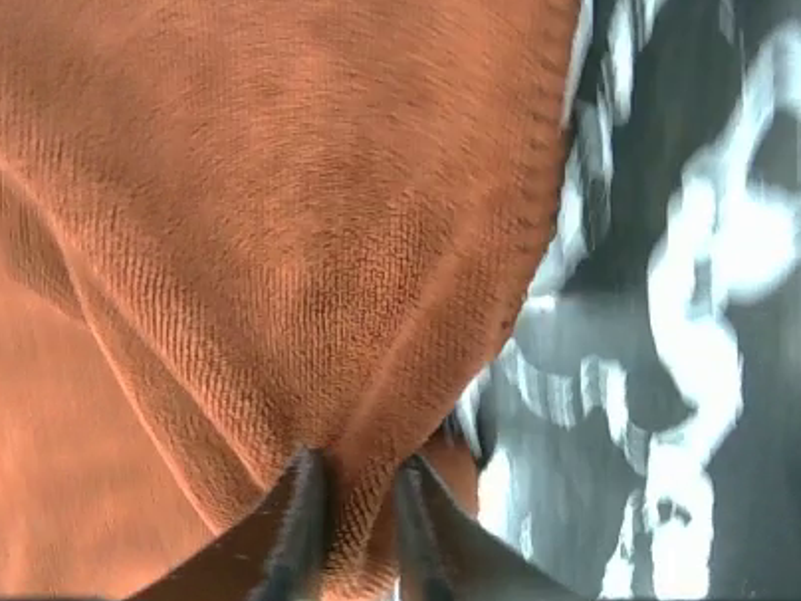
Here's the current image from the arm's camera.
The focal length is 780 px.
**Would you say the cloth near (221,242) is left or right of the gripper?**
The cloth near (221,242)? left.

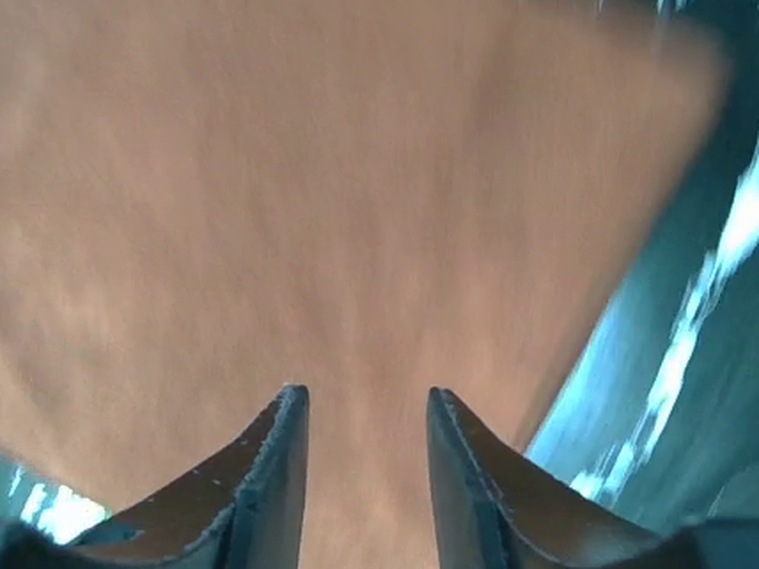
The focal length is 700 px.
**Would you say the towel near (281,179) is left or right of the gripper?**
The towel near (281,179)? left.

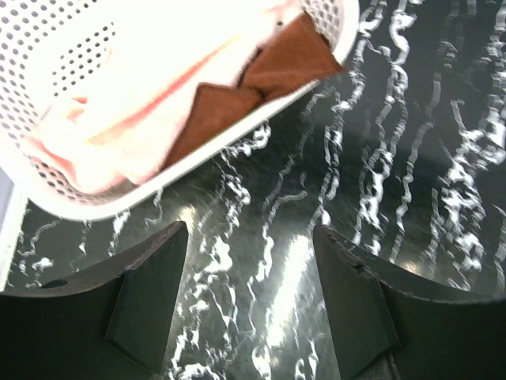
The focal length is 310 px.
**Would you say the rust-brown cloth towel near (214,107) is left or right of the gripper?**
The rust-brown cloth towel near (214,107)? left.

